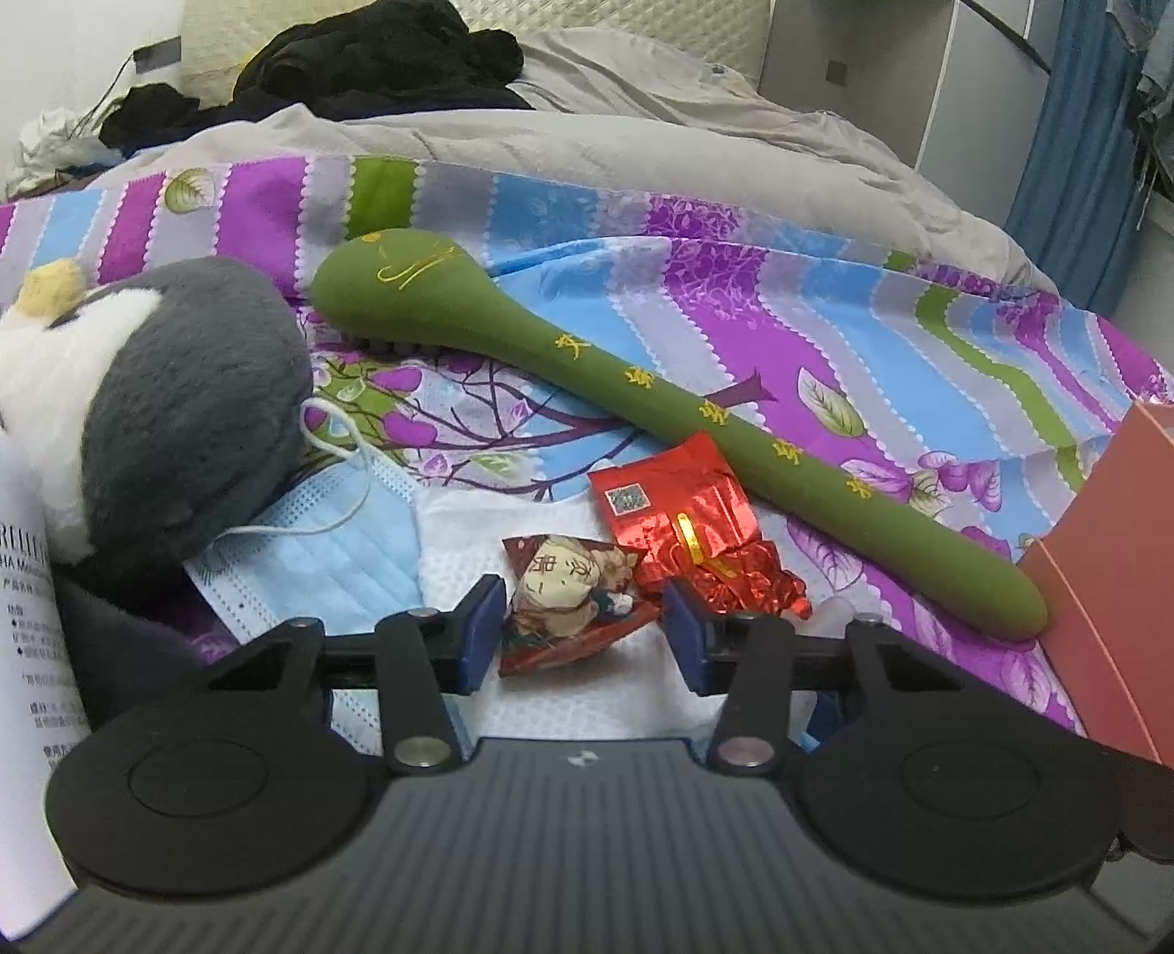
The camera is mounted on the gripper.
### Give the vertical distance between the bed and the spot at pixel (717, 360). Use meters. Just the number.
0.000

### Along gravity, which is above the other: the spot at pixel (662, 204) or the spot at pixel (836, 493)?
spot at pixel (662, 204)

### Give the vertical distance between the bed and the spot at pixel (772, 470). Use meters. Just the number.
0.016

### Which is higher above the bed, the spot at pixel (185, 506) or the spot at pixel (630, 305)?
spot at pixel (185, 506)

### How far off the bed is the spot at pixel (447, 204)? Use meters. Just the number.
0.036

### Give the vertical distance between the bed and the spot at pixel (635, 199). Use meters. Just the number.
0.043

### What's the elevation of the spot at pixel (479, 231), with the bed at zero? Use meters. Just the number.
0.016

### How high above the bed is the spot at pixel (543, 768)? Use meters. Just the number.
0.111

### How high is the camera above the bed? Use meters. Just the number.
0.175

